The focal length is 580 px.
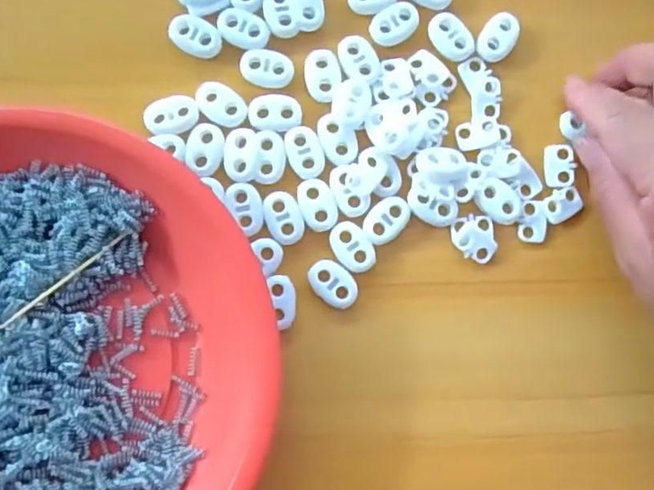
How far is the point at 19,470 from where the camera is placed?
227mm

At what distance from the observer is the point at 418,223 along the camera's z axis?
24.4 cm

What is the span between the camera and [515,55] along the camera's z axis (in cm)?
25.7

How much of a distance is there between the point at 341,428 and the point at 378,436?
1.6 cm

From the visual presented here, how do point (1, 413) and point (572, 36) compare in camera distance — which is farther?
point (572, 36)

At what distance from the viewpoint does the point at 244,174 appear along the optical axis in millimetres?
242

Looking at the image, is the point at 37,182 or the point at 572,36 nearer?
the point at 37,182

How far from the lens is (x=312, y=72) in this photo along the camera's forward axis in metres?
0.247

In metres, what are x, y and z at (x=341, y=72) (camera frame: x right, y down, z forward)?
(0.006, -0.074, 0.248)

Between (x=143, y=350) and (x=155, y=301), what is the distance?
0.067ft

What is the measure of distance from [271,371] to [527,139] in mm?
149

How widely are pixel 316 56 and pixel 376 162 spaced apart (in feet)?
0.172

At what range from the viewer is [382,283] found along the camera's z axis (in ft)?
0.799

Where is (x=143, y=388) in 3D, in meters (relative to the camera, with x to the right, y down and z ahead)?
(-0.074, 0.058, 0.237)

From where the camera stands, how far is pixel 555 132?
9.89 inches

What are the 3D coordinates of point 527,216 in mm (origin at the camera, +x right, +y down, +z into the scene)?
(87, -12, 247)

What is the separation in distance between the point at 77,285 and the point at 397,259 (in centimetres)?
12.9

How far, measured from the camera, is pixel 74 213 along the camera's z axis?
0.230m

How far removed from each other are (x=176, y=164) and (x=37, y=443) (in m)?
0.119

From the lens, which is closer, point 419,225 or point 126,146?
point 126,146

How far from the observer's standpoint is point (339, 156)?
0.804ft
